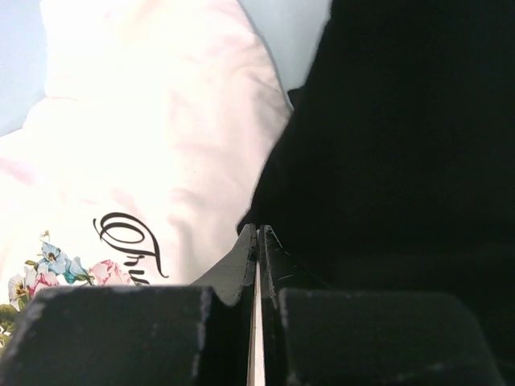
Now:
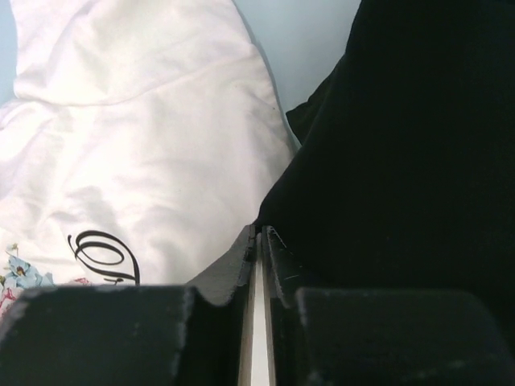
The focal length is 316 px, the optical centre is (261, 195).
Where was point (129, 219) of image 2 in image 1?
[148, 200]
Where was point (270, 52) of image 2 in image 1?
[272, 40]
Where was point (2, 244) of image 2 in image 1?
[35, 231]
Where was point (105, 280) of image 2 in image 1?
[127, 257]
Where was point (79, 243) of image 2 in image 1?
[103, 225]
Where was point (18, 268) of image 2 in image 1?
[50, 254]
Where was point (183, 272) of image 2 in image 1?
[200, 247]
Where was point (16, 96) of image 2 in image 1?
[46, 95]
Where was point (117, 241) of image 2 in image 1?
[137, 222]
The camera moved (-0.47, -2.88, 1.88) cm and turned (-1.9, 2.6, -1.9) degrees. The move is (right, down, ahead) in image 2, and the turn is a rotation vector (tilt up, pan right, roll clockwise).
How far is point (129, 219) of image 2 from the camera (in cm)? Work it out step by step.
In image 1: (148, 200)
Lens distortion: small
Without the rotation = (148, 200) rotated by (1.9, -2.6, 1.9) degrees = (132, 185)
Disparity in y = 185 − 219 = -34 px
Pixels from centre = 185 − 195 = -10 px
Depth = (focal length × move down − pixels from centre × move ahead) ÷ disparity = (316 × (-2.88) − (-10) × 1.88) ÷ (-34) = (-910.08 − (-18.8)) ÷ (-34) = -891.28 ÷ (-34) = 26.2 cm
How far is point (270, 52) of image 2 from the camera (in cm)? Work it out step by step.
In image 1: (272, 40)
Lens distortion: small
Without the rotation = (272, 40) rotated by (1.9, -2.6, 1.9) degrees = (263, 27)
Disparity in y = 27 − 52 = -25 px
Pixels from centre = 27 − 195 = -168 px
Depth = (focal length × move down − pixels from centre × move ahead) ÷ disparity = (316 × (-2.88) − (-168) × 1.88) ÷ (-25) = (-910.08 − (-315.84)) ÷ (-25) = -594.24 ÷ (-25) = 23.8 cm
